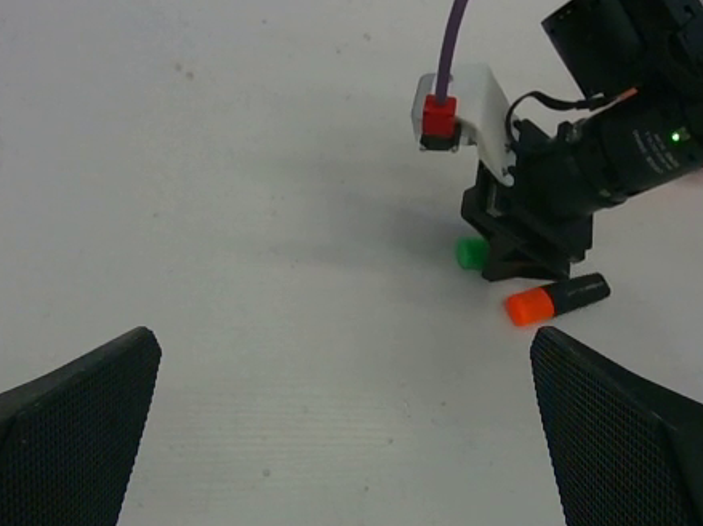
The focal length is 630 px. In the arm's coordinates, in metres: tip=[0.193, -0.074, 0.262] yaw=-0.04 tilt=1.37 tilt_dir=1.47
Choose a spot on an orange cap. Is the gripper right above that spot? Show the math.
Orange cap: pixel (530, 306)
Going straight down, the gripper lands at: (210, 519)
Offset right in the image ≈ 0.225 m
Offset up in the image ≈ 0.165 m
Image right, in the arm's axes = (cos(yaw), sin(yaw)) = (cos(-0.04), sin(-0.04)) = (0.999, -0.040)
Image up, in the arm's axes = (-sin(yaw), cos(yaw)) = (0.040, 0.999)
Move = offset right × image right + offset up × image up = 0.225 × (0.999, -0.040) + 0.165 × (0.040, 0.999) = (0.231, 0.156) m
New position = tip + move = (0.193, -0.074) + (0.231, 0.156) = (0.424, 0.082) m
Length of the move = √(0.231² + 0.156²) = 0.279 m
Lined up (within 0.02 m)? 0.279 ≥ 0.02, so no
